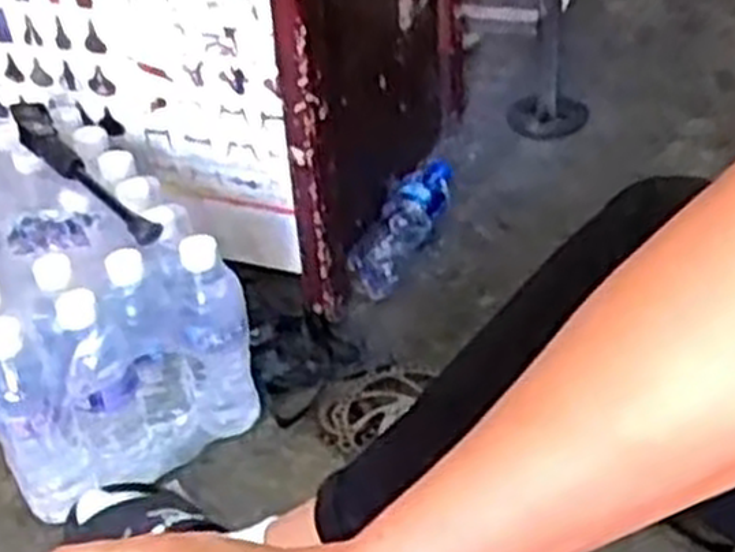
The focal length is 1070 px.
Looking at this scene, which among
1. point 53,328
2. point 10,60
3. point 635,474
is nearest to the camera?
point 635,474

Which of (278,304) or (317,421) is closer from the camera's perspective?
(317,421)

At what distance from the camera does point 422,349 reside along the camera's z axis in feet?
3.586

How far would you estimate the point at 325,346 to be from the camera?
1.119 m

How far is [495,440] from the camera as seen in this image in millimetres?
384

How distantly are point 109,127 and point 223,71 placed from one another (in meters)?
0.171

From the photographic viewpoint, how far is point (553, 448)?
0.368 m

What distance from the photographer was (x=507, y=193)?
1.361 meters

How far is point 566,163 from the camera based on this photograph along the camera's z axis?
1.364 meters

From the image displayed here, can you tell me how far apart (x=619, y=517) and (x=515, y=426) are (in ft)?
0.150

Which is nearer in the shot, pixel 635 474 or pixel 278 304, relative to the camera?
pixel 635 474

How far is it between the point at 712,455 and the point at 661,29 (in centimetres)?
141.6

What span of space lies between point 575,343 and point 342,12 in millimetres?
772

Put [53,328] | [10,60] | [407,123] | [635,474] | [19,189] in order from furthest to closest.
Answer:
1. [407,123]
2. [10,60]
3. [19,189]
4. [53,328]
5. [635,474]

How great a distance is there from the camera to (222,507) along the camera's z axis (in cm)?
96.0

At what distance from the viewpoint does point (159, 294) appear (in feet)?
3.087

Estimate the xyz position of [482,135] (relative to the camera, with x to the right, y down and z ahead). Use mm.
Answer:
(157, -191, 1473)

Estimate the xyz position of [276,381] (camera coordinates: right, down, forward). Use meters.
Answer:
(-0.091, 0.105, 1.069)

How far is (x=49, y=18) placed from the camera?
1098mm

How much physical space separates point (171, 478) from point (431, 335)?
30.2 centimetres

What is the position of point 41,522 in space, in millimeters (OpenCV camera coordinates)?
(-297, 225, 970)

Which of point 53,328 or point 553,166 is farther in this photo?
point 553,166

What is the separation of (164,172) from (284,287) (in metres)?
0.185
